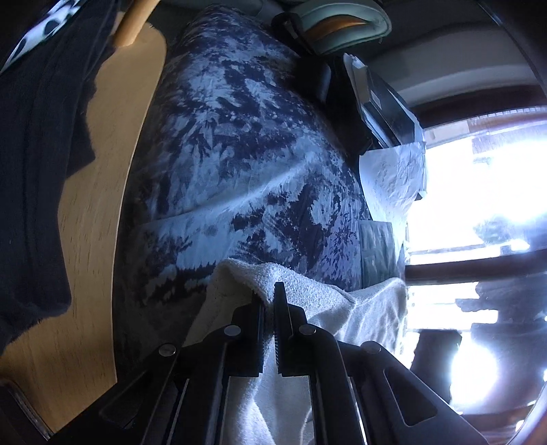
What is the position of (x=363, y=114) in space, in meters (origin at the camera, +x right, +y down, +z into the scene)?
(0.126, -0.171, 0.303)

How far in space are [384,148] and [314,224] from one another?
7.51 inches

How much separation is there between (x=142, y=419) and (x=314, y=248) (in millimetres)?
248

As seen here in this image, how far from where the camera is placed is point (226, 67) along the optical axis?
8.88 inches

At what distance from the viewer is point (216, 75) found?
0.707 feet

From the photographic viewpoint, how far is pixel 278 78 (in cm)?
28.1

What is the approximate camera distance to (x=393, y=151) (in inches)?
13.84

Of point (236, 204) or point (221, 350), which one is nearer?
point (221, 350)

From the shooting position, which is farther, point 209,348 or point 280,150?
point 280,150

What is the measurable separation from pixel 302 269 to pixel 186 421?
0.725 feet

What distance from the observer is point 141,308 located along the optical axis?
6.01 inches

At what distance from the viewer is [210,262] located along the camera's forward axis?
0.619 ft

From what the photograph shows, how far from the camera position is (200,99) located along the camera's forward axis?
19.9 centimetres

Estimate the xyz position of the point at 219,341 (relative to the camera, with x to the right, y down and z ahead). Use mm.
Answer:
(-17, 34, 70)

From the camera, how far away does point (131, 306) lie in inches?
5.90

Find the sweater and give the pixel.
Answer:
(342,308)

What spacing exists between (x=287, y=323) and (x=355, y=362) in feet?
0.093

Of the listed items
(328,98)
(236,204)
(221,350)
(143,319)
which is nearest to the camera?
(221,350)
